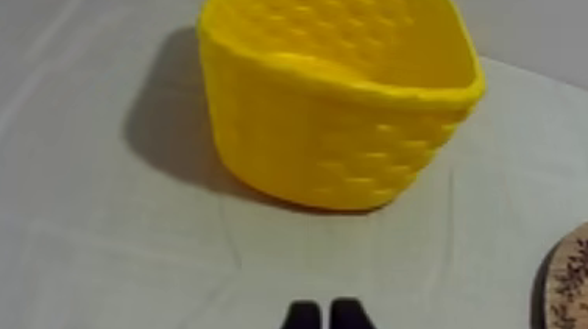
Seen from the camera, the spot at pixel (373, 120) lies at a depth of 355 mm.
In the depth comparison of the spot at pixel (170, 159) and the spot at pixel (506, 131), the closer one is the spot at pixel (170, 159).
The camera sees the spot at pixel (234, 247) at a depth of 381 mm.
The spot at pixel (308, 206) has a depth from the camera of 426 mm.
The camera depth at the spot at pixel (527, 328) is 376 mm.
The real-world distance between the spot at pixel (245, 22) and the spot at pixel (527, 328) is approximately 339 mm.
Seen from the camera, the spot at pixel (245, 22) lies at a depth of 518 mm.
